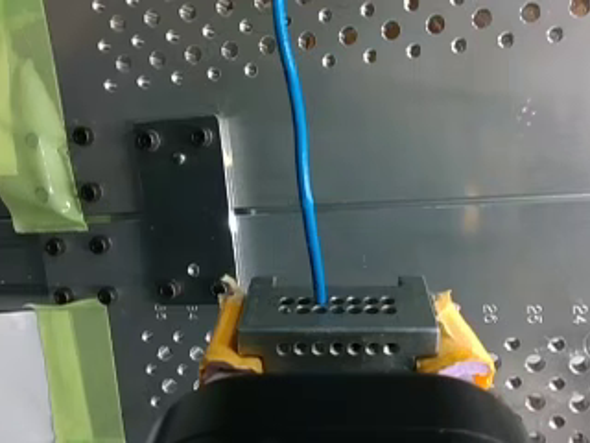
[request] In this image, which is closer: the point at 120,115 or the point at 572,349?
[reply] point at 572,349
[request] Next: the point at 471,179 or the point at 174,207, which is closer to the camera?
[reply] point at 471,179
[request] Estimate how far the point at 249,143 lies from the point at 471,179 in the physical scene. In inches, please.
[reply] 4.4
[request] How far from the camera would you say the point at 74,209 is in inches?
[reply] 12.7
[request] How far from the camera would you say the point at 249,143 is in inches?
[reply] 11.3
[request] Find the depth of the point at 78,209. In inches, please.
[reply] 12.7
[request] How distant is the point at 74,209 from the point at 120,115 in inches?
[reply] 2.4
